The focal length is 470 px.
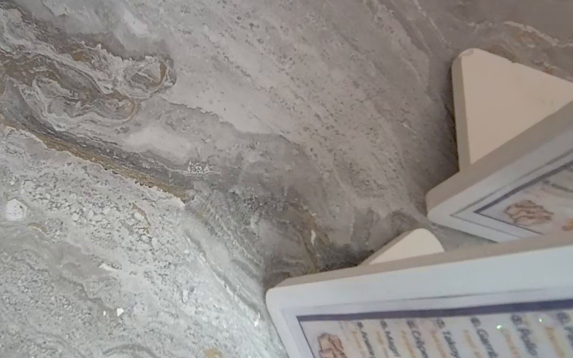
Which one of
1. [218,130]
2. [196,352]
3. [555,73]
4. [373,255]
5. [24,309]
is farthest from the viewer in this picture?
[555,73]

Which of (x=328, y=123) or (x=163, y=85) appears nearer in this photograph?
(x=163, y=85)

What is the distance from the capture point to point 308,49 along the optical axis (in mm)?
285

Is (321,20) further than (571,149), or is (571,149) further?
(321,20)

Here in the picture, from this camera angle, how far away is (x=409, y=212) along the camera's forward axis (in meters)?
0.29

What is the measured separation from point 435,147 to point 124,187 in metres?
0.18

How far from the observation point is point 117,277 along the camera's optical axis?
0.22m

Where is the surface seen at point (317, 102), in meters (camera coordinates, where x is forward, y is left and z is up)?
(0.282, -0.015, 0.041)

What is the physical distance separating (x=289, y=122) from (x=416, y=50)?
9.6cm

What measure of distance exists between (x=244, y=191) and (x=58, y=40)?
0.410 ft

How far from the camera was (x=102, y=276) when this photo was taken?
0.22 meters

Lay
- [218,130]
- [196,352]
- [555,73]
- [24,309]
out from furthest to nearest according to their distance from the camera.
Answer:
1. [555,73]
2. [218,130]
3. [196,352]
4. [24,309]

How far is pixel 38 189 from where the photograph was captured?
21.4 centimetres

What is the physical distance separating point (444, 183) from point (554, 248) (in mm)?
139

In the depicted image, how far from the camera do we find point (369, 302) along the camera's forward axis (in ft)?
0.65

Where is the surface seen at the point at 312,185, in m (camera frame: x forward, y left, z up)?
(0.273, -0.011, -0.003)

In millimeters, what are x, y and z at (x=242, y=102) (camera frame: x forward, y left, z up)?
(264, 26, 40)

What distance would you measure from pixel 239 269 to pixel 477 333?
0.379 ft

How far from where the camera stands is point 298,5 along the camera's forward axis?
0.943 feet

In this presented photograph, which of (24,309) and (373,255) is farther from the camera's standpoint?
(373,255)

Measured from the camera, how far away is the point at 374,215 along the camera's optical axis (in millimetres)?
285

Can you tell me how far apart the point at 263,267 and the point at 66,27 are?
160 mm

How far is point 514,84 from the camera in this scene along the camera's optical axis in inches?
12.71
